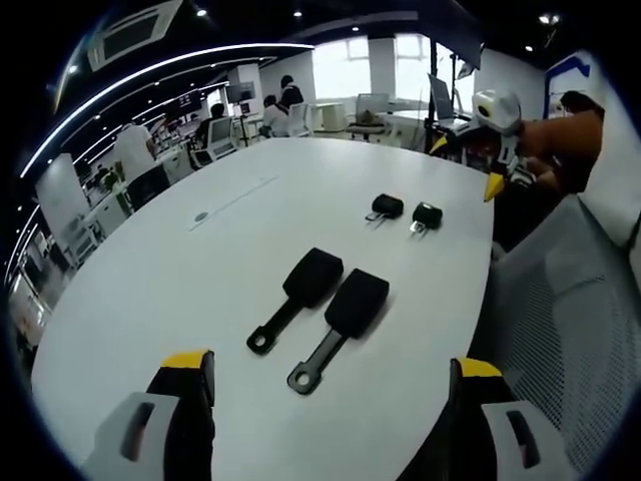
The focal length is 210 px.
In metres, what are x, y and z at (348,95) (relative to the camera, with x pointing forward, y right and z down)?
(3.503, 0.361, -3.336)

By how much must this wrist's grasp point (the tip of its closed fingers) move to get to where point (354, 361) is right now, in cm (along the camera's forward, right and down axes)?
(8.9, 2.1, 5.2)

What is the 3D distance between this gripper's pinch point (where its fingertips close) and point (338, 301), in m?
0.112

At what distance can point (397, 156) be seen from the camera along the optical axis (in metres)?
0.628

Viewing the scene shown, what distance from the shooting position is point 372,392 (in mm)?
178

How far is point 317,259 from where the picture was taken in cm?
27.1

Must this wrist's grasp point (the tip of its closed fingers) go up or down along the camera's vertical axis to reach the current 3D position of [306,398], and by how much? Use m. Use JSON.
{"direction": "down", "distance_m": 0.084}

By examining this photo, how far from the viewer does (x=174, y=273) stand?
31.6 centimetres

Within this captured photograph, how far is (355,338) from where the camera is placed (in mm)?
224

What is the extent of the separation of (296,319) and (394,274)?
0.469 ft

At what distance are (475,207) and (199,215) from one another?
66.0 cm

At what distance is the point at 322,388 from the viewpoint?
0.186 meters

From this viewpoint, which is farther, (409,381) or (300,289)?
(300,289)

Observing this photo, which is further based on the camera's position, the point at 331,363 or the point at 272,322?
the point at 272,322

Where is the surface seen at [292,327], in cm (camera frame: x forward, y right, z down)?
(23.8, -4.4, 8.4)

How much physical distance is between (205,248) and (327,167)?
0.393m

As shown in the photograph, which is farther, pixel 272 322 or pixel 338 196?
pixel 338 196

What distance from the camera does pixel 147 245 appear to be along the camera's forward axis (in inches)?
15.57

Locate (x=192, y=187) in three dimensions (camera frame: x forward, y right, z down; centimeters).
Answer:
(61.3, -48.9, -24.2)

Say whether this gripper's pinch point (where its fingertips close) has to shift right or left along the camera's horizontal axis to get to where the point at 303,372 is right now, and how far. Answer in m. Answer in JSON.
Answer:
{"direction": "left", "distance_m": 0.031}

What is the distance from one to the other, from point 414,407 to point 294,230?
320 millimetres

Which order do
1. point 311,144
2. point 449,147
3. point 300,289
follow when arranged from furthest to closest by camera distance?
point 311,144 → point 449,147 → point 300,289

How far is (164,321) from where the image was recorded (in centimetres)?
24.2

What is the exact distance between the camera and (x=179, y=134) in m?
2.822

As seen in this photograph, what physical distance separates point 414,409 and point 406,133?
267.5cm

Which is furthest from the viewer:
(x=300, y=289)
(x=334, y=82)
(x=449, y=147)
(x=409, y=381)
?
(x=334, y=82)

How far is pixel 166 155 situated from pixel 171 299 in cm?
257.7
